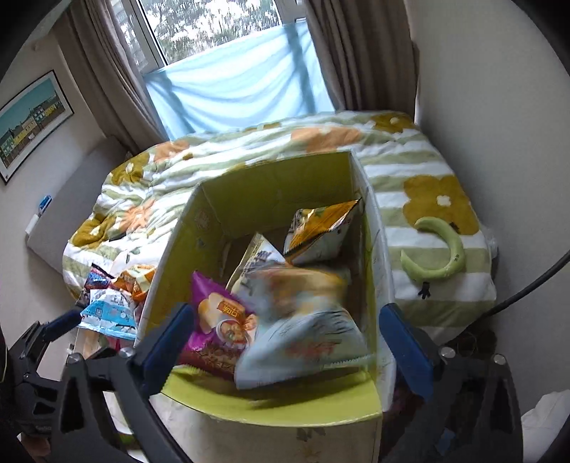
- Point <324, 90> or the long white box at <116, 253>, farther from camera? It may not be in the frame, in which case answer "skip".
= skip
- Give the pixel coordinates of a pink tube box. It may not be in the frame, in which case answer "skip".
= skip
- How far away does the bed at <409, 167> sit from the point where this was shot in cm? It may not be in the frame, in which case answer "skip".
= 63.2
- Point to a green crescent cushion. It may not be in the frame, in which case answer "skip".
= <442, 249>
